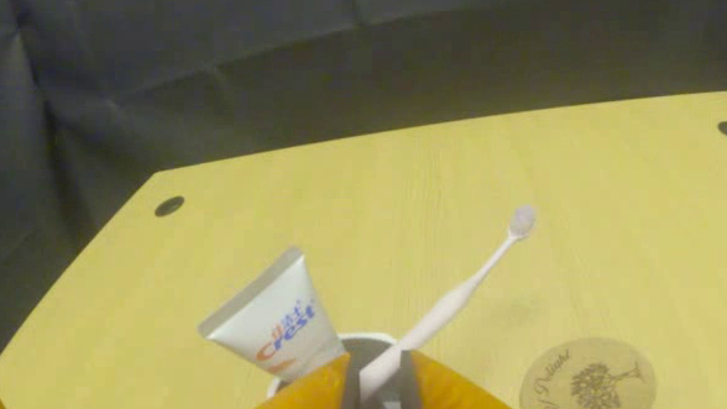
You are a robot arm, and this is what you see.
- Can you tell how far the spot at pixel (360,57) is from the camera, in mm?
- 582 mm
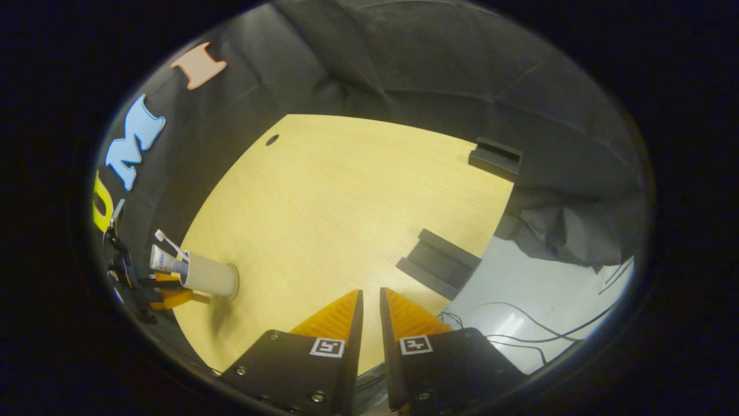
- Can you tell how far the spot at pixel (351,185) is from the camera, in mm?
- 270 mm
